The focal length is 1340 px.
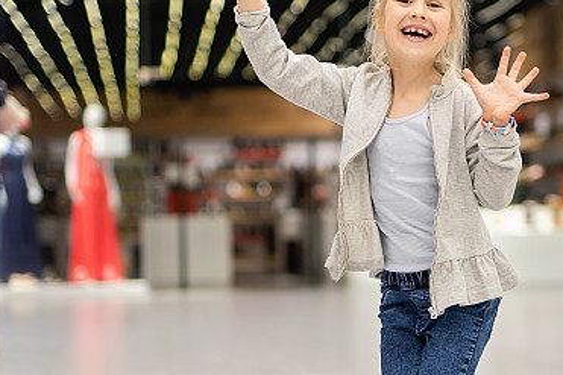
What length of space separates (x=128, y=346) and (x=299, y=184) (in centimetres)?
1050

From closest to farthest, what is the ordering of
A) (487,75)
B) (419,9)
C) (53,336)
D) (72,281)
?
(419,9), (53,336), (72,281), (487,75)

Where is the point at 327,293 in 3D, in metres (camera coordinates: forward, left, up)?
(12.80, -0.44, -1.02)

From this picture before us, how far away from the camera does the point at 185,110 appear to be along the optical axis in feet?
55.6

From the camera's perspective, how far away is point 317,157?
17.6m

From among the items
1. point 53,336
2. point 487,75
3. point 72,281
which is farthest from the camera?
point 487,75

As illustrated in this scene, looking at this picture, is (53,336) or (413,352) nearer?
(413,352)

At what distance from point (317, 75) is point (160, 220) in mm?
12161

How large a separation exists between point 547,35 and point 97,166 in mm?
5288

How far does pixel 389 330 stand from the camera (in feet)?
8.04

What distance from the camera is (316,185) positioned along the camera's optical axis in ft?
56.9

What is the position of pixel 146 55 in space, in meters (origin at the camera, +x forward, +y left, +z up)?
(14.34, 1.43, 1.40)

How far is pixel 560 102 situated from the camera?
49.2 feet

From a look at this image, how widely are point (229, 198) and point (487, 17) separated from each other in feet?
20.5

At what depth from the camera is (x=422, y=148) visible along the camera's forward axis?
2.43 metres

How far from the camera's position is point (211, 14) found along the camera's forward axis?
1418 centimetres

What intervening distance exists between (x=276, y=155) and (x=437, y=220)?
16.2 metres

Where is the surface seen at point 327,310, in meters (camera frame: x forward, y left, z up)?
(10.40, -0.36, -0.96)

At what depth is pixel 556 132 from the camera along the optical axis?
49.6 ft

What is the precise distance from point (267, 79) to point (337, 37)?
12.6m

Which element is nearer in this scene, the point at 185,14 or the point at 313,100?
the point at 313,100

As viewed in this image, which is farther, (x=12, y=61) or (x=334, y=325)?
(x=12, y=61)

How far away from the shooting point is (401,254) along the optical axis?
7.91ft
